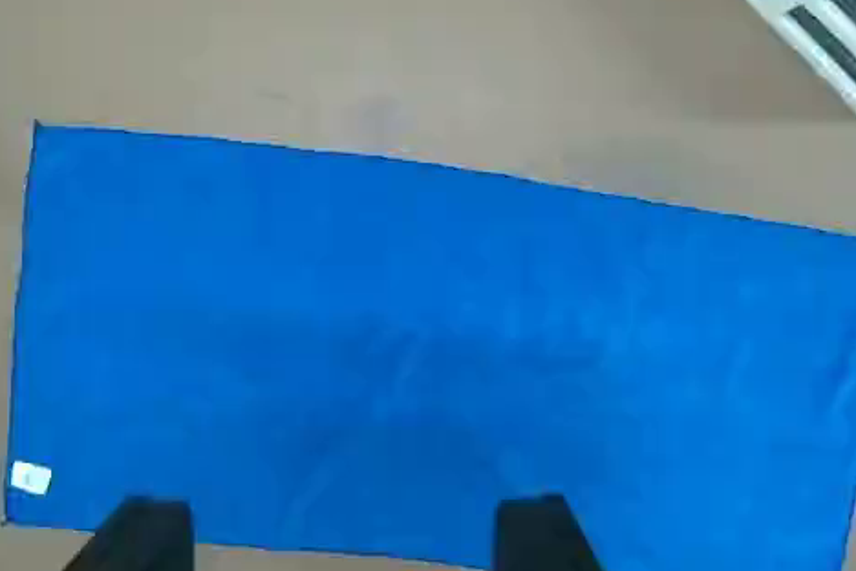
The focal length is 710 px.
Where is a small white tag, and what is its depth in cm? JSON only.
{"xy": [28, 476], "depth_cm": 60.3}
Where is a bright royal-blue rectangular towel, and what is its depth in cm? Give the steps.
Position in the image: (341, 352)
Endpoints: (435, 560), (482, 173)
Apparent span = sqrt((482 - 435)**2 + (560 - 173)**2) = 390 px
True span ~ 33.8 cm
Distance = focal length * true span / apparent span = 710 * 33.8 / 390 = 61.5 cm
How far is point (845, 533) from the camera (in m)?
0.625
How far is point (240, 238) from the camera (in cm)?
58.4
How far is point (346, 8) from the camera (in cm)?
57.1
